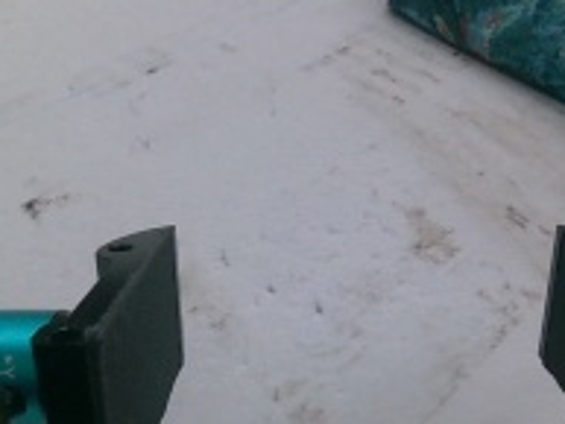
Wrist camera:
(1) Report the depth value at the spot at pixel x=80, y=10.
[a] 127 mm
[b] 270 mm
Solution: [b] 270 mm
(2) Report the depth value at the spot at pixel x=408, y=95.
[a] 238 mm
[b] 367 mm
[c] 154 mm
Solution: [a] 238 mm
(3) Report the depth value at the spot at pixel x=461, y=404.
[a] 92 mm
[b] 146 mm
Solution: [b] 146 mm
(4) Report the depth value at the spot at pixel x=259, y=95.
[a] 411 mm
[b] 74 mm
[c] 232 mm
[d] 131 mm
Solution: [c] 232 mm
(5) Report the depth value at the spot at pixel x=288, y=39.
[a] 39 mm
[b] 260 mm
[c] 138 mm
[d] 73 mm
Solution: [b] 260 mm
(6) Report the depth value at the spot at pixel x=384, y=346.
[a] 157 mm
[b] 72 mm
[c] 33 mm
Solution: [a] 157 mm
